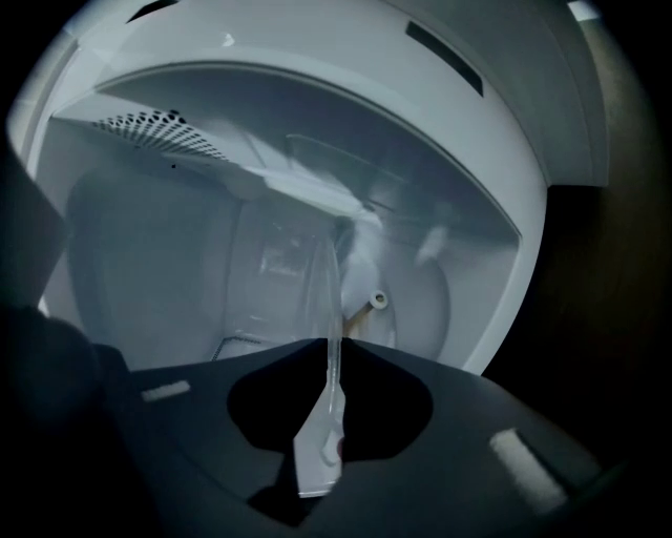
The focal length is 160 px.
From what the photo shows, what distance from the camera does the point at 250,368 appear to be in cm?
5.3

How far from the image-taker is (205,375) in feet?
0.136

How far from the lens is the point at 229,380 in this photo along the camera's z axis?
43mm
